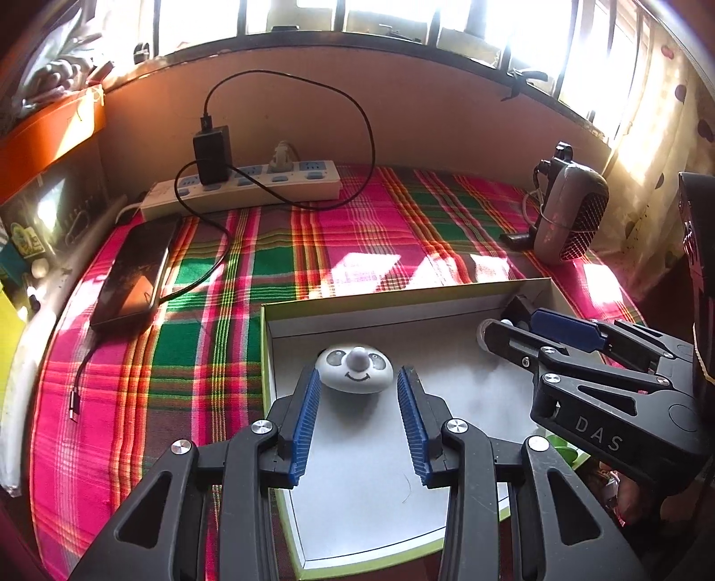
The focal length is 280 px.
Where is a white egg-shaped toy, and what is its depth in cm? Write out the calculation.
Location: (353, 368)
Opposite edges: (354, 343), (354, 393)
Size in the image = 393 - 343 = 50 px
True size: about 2.7 cm
Distance from the camera = focal length * true size / size in the image = 280 * 2.7 / 50 = 15.1 cm
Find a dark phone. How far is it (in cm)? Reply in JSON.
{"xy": [128, 301], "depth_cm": 16.9}
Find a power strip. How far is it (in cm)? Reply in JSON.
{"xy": [311, 180], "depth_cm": 29.3}
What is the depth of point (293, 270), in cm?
22.4
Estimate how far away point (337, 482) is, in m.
0.126
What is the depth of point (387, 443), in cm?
14.3
